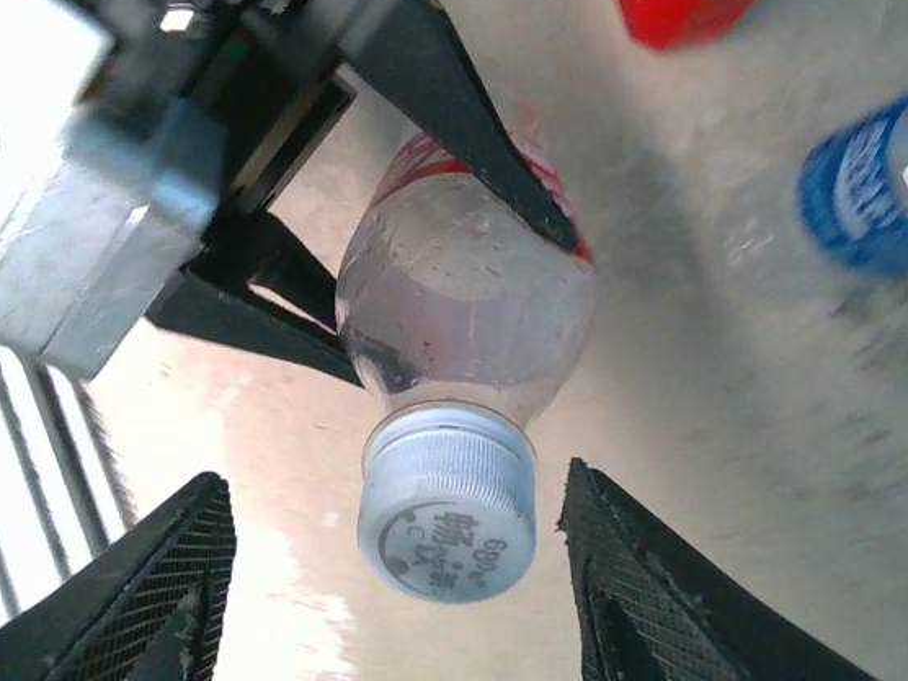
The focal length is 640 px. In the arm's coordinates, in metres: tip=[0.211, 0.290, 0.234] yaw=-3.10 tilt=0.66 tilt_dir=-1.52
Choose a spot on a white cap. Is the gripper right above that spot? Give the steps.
White cap: at (446, 518)
Going straight down, the gripper lands at: (397, 498)
Offset right in the image ≈ 0.008 m
Offset up in the image ≈ -0.003 m
Image right, in the arm's axes = (cos(yaw), sin(yaw)) = (cos(-3.10), sin(-3.10)) = (-0.999, -0.042)
Image up, in the arm's axes = (-sin(yaw), cos(yaw)) = (0.042, -0.999)
Move = offset right × image right + offset up × image up = 0.008 × (-0.999, -0.042) + (-0.003) × (0.042, -0.999) = (-0.008, 0.003) m
Target = tip + move = (0.211, 0.290) + (-0.008, 0.003) = (0.203, 0.293) m
Distance to move = √((-0.008)² + 0.003²) = 0.009 m
Lined up (within 0.02 m)? 0.009 < 0.02, so yes
